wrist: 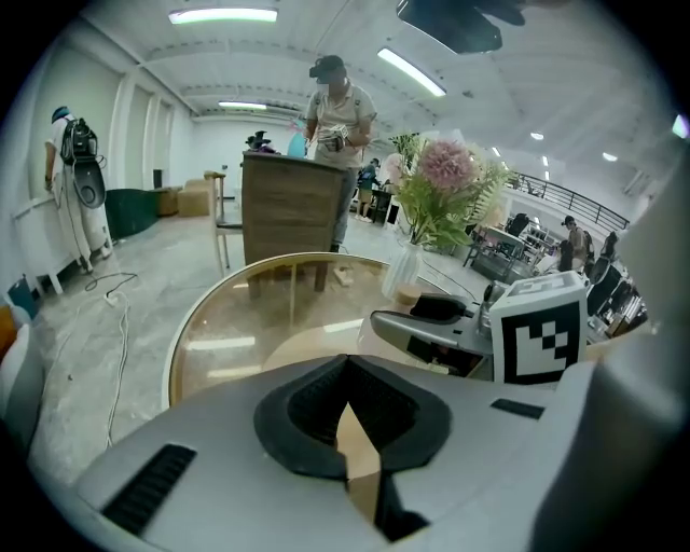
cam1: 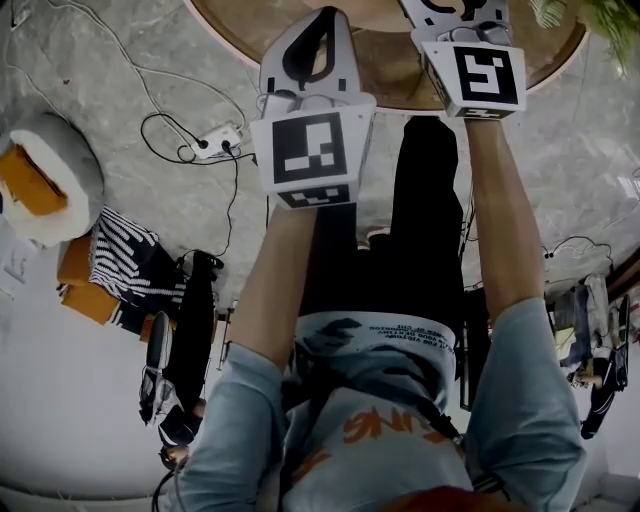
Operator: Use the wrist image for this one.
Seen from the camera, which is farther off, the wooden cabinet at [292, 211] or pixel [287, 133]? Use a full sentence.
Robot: Between the wooden cabinet at [292, 211] and pixel [287, 133], the more distant from the lens is pixel [287, 133].
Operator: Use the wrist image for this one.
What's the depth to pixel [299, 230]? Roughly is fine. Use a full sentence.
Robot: The estimated depth of pixel [299, 230] from the camera is 0.79 m.
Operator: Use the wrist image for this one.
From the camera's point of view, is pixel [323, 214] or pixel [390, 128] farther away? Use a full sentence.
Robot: Given pixel [390, 128] and pixel [323, 214], the farther one from the lens is pixel [390, 128].
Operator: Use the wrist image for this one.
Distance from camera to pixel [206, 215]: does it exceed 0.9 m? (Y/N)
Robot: Y
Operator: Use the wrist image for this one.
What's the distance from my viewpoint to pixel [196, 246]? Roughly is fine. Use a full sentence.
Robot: The distance between the lens and pixel [196, 246] is 1.28 m.
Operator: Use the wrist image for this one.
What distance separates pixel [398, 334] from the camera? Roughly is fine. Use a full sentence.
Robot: The distance between the lens and pixel [398, 334] is 0.15 m.
